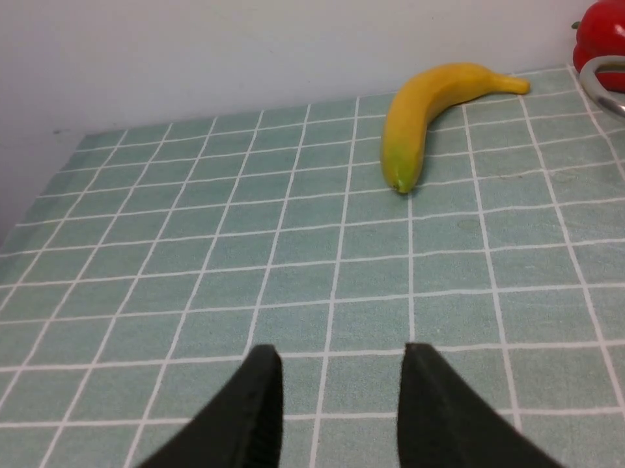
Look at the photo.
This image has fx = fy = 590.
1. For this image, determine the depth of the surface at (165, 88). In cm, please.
Close to 57.7 cm.
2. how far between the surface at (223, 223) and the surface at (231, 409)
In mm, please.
Roughly 360 mm.
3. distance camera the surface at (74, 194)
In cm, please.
Roughly 52.0 cm.
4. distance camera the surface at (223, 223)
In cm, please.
Close to 44.2 cm.
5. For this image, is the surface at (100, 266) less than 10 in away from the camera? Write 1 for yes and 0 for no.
0
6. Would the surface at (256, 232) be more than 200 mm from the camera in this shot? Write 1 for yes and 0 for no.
1
